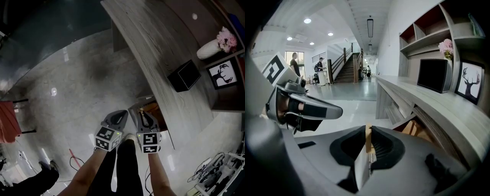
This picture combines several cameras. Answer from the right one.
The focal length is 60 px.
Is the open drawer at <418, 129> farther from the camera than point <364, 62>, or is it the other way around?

point <364, 62>

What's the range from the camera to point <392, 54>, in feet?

3.8 feet

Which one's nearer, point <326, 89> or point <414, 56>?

point <414, 56>

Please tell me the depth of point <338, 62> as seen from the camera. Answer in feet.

10.0 feet

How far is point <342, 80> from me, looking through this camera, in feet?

9.1 feet

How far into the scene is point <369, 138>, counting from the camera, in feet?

0.3 feet

